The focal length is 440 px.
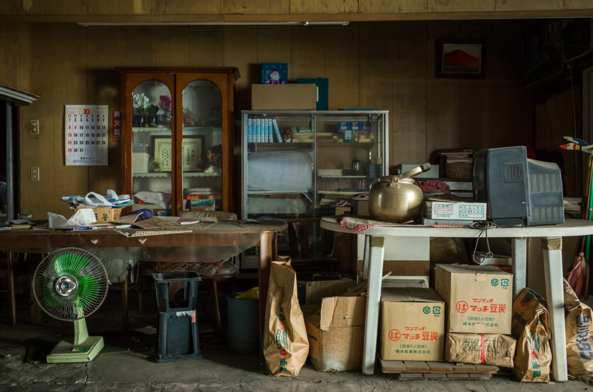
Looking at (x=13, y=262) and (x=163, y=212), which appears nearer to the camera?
(x=13, y=262)

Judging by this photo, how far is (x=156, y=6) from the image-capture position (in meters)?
2.95

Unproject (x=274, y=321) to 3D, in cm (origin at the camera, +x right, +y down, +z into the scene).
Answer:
(-11, 62, 220)

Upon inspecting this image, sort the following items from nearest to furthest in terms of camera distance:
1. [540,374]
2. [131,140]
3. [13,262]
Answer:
[540,374], [13,262], [131,140]

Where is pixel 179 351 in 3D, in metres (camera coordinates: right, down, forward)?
(-0.63, 0.83, 2.38)

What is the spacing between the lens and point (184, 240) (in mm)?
2318

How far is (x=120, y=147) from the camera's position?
4359mm

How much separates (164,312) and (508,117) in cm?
383

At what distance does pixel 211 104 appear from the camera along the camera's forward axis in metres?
4.16

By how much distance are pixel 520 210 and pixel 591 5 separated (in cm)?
169

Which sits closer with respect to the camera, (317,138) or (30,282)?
(30,282)

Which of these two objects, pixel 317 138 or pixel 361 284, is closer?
pixel 361 284

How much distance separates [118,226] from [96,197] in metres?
0.31

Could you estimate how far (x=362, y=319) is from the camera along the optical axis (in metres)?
2.18

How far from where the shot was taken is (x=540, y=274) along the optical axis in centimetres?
248

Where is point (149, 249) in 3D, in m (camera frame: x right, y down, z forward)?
(-0.77, 0.28, 2.34)

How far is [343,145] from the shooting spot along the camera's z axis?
4387mm

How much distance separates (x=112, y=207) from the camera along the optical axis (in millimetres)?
2590

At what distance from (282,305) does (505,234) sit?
1.10 m

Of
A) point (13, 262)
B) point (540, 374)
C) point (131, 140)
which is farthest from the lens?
point (131, 140)

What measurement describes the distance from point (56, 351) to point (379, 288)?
1.72 m

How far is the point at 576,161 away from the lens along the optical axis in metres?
3.76

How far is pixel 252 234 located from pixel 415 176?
2.30 meters
